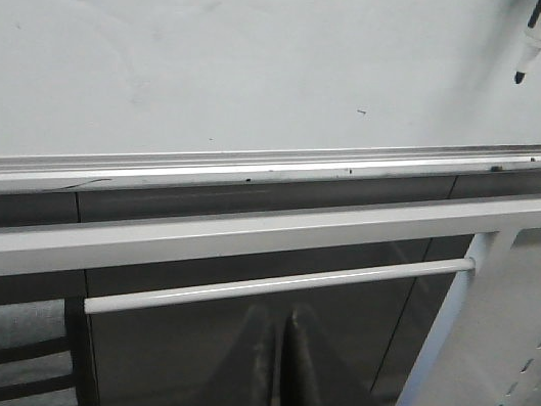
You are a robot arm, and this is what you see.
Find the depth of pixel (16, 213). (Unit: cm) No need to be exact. Around 27 cm.
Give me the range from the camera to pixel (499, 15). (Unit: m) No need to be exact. Around 0.27 m.
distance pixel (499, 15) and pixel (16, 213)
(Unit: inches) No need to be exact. Around 11 in.
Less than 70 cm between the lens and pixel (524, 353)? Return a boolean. True
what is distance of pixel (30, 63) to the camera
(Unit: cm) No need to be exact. Around 22 cm.
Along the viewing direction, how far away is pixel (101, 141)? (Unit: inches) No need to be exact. Around 10 in.
